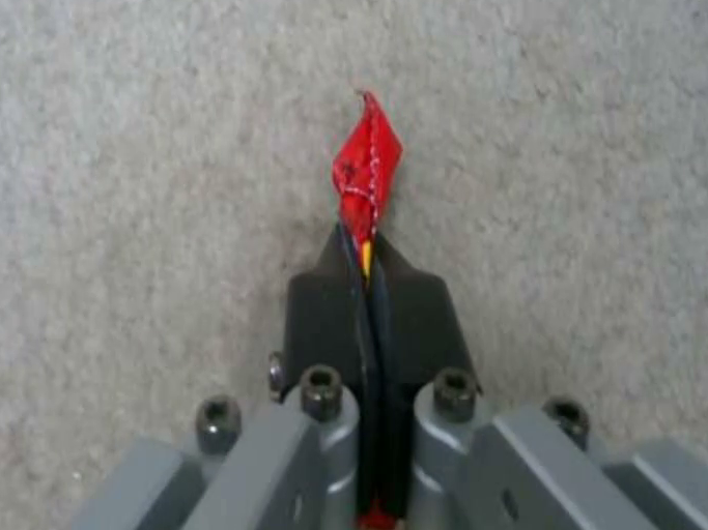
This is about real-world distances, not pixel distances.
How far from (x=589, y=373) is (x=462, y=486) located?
56 mm

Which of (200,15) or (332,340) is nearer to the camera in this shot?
(332,340)

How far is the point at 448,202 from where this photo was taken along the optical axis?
13.2cm

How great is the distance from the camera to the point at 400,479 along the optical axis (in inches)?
4.03

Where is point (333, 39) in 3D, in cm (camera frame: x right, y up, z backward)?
(-0.6, 4.6, -13.7)

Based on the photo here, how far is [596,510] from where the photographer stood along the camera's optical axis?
6.7 centimetres

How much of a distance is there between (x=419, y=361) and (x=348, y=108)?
5.9 cm

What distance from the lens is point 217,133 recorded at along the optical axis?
0.429 ft

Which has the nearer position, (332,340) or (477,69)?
(332,340)

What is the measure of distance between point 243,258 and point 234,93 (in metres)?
0.034

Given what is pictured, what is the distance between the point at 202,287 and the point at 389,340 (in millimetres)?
50

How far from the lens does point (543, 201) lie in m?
0.133

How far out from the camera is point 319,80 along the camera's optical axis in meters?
0.135

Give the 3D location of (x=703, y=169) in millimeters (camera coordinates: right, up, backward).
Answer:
(92, 19, -139)

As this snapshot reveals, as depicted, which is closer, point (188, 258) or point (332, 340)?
point (332, 340)

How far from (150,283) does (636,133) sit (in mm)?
130

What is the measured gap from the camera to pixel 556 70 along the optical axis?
0.455ft

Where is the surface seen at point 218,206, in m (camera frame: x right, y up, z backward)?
(-0.035, 0.011, -0.128)

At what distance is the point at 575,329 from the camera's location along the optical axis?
0.425 feet

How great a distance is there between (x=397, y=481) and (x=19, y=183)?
0.359 ft

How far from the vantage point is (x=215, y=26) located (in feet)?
0.446
